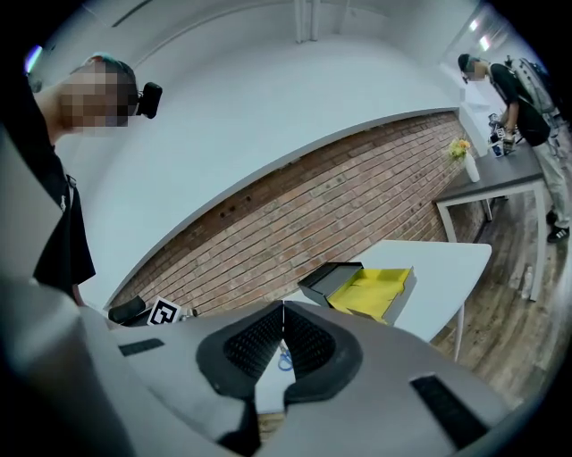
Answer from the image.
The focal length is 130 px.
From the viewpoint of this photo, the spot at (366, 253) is 68.0 centimetres away.
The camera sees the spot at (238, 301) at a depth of 75.6 centimetres.
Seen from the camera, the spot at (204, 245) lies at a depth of 78.2 centimetres.
